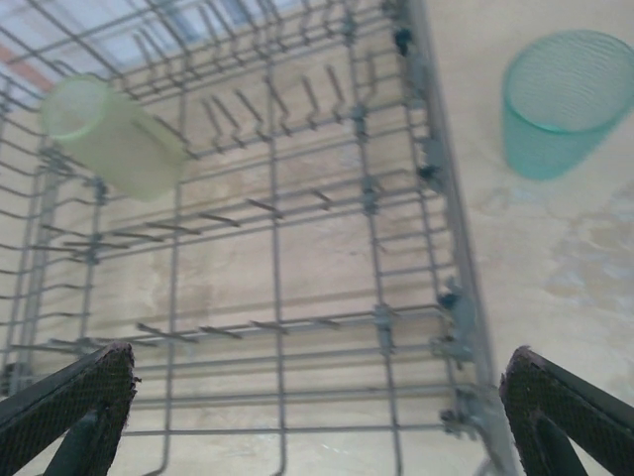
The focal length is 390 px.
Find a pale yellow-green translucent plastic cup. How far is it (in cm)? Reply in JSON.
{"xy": [100, 128], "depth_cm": 31.0}
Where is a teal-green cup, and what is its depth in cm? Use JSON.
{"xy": [569, 84], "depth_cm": 27.9}
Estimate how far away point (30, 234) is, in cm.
51.2
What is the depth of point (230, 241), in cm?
41.0
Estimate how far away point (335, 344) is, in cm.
34.1
